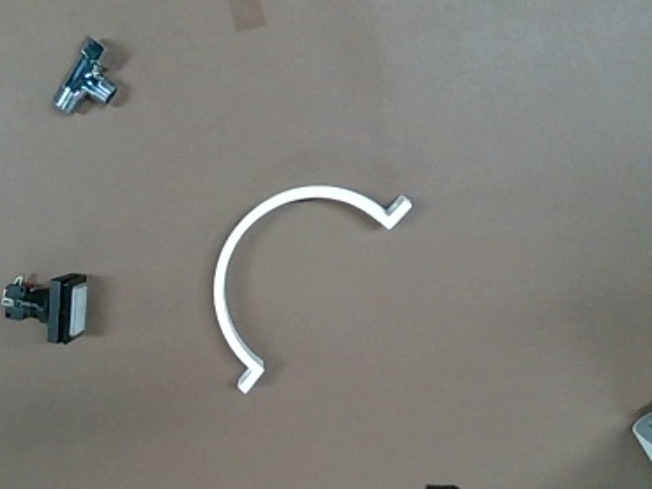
what depth is the white curved strip near (223, 276) at
Answer in cm.
Answer:
52.9
Need depth of the surface at (476, 338) from the camera. Answer in cm.
Answer:
56.8
depth of the surface at (60, 327)
Answer in cm.
Answer:
50.6
the depth at the surface at (6, 150)? Answer in cm.
Answer:
51.5
Give the depth of the surface at (186, 300) relative to the camera. Answer in cm.
Answer:
54.3
Distance of the surface at (195, 419) from the lens? Answer in cm.
Answer:
55.6
the depth at the surface at (389, 488)? Answer in cm.
Answer:
57.8
Estimate the distance between the camera and the surface at (128, 73). Answer in cm.
Answer:
51.6
